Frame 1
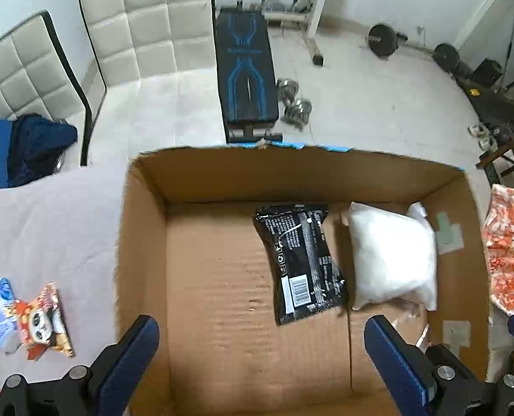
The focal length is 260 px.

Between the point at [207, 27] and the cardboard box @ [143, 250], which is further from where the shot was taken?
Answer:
The point at [207, 27].
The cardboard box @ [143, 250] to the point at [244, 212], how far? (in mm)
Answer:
126 mm.
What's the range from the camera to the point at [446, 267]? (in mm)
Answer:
250 mm.
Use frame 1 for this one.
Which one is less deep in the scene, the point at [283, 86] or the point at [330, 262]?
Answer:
The point at [330, 262].
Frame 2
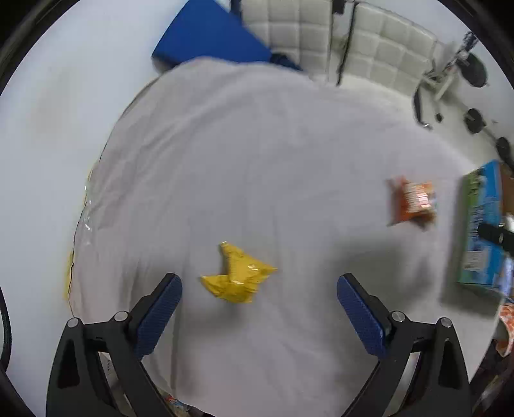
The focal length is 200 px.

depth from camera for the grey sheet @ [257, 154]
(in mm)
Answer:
352 mm.
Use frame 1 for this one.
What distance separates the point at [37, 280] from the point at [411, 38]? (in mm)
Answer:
2648 mm.
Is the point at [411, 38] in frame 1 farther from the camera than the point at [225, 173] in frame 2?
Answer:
Yep.
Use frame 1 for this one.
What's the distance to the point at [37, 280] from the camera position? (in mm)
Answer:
273 mm.
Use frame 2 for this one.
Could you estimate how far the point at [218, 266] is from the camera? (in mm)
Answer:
312 mm.
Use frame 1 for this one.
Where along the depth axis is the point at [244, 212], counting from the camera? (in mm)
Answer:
305 mm.
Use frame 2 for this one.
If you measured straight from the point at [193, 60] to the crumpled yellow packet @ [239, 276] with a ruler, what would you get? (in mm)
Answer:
558 mm.
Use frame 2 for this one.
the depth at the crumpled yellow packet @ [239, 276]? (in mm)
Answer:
285 mm.
